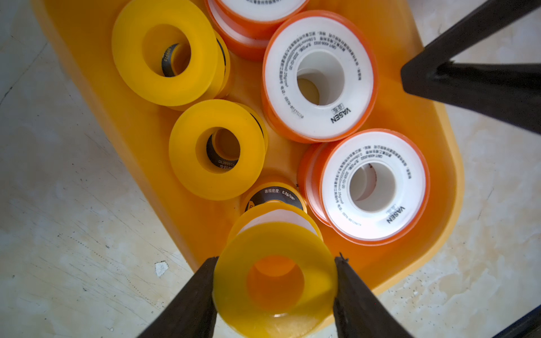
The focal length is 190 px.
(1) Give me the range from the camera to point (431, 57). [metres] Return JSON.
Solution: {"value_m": 0.097}
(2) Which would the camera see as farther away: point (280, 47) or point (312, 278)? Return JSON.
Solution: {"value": "point (280, 47)"}
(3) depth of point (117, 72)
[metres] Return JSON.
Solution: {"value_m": 0.108}
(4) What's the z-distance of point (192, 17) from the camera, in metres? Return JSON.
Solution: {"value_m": 0.108}
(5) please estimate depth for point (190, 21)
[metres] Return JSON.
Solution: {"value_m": 0.108}
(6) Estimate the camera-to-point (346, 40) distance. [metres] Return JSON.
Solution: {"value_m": 0.110}
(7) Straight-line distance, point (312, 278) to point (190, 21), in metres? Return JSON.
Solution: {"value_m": 0.142}
